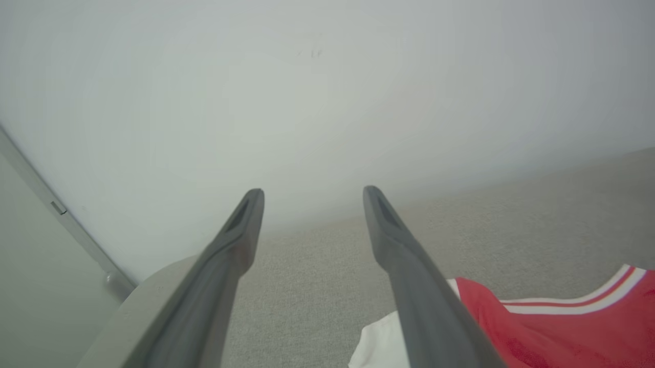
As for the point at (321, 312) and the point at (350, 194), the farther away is the point at (350, 194).
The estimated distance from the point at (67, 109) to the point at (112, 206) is 8.9 inches.
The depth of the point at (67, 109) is 18.4 inches.
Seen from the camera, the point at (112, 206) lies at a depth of 22.4 inches.
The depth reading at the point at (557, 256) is 9.8 inches.
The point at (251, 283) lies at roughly 13.1 inches from the camera.
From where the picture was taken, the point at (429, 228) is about 13.6 inches away.
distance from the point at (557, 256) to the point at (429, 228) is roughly 5.5 inches
